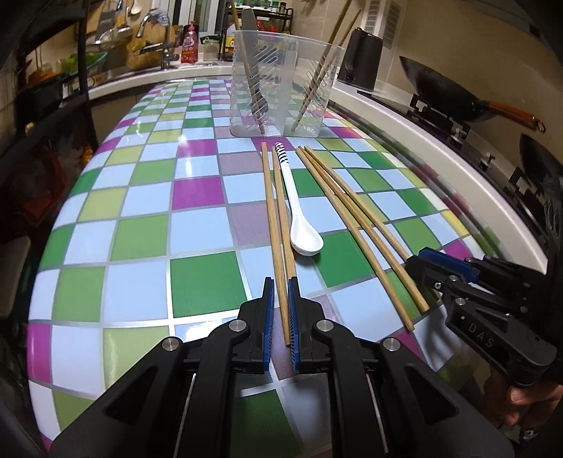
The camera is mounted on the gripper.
camera range to the checkered tabletop @ (147, 240) = 5.6 in
the white spoon @ (299, 218) depth from viewpoint = 6.7 in
depth at point (451, 123) = 17.7 in
point (188, 311) depth from viewpoint = 4.5 in
Distance (the white spoon @ (299, 218), the checkered tabletop @ (147, 240)) = 4.7 in
point (130, 289) camera distance = 4.4 in
point (330, 173) depth = 9.4 in
